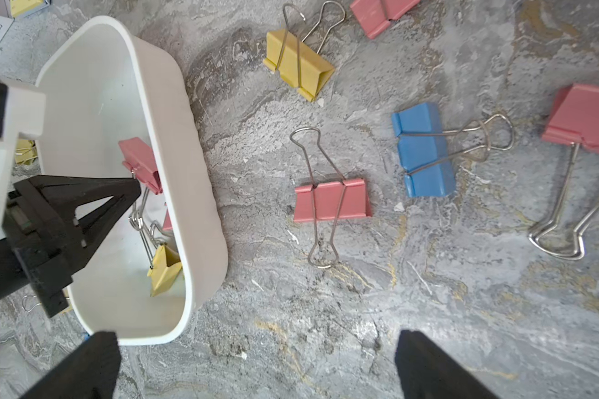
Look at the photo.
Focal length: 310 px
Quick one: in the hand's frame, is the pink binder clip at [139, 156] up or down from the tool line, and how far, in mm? 22 millimetres down
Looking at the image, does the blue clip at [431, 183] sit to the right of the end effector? Yes
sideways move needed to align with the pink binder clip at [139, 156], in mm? 110 millimetres left
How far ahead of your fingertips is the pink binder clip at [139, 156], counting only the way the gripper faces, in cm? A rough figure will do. ~19 centimetres
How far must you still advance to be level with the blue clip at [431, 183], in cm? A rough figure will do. ~10 centimetres
